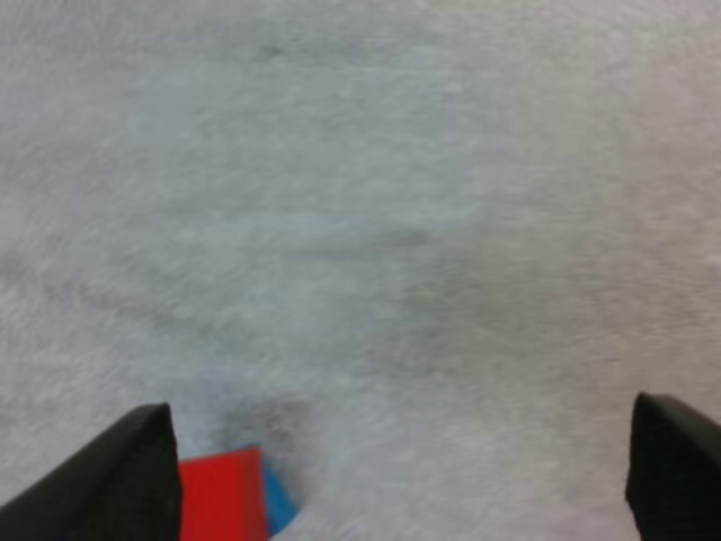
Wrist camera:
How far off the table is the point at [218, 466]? 7.1 centimeters
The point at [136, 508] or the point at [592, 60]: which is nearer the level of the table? The point at [592, 60]
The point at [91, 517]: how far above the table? 24.3 centimeters
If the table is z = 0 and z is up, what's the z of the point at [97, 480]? 24.1 centimeters
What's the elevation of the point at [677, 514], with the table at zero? 22.8 centimeters
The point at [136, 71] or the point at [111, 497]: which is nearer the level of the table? The point at [136, 71]
